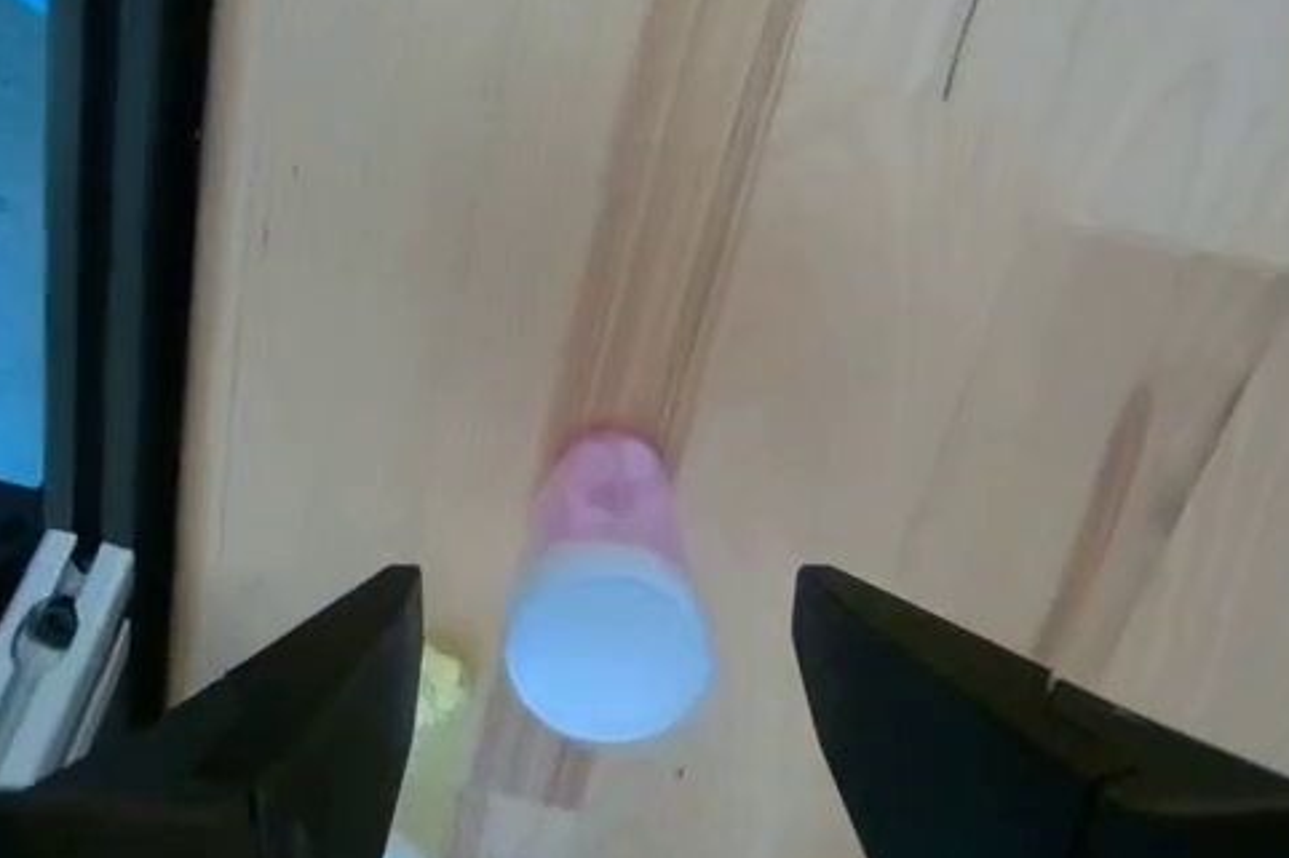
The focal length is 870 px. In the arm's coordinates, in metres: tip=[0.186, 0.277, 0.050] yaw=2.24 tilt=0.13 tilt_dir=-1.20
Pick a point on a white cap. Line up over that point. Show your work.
White cap: at (605, 594)
Where the gripper would land: (632, 597)
Error right in the picture ≈ -0.003 m
Error up in the picture ≈ 0.004 m
Picture right, in the arm's axes = (cos(yaw), sin(yaw)) = (cos(2.24), sin(2.24)) = (-0.620, 0.784)
Picture up, in the arm's axes = (-sin(yaw), cos(yaw)) = (-0.784, -0.620)
Move = error right * picture right + error up * picture up = -0.003 * (-0.620, 0.784) + 0.004 * (-0.784, -0.620) = (-0.001, -0.005) m
Goal = tip + move = (0.186, 0.277) + (-0.001, -0.005) = (0.185, 0.272) m
Length of the move = sqrt((-0.001)^2 + (-0.005)^2) = 0.005 m
Lined up to begin with (within 0.02 m)? 0.005 < 0.02, so yes
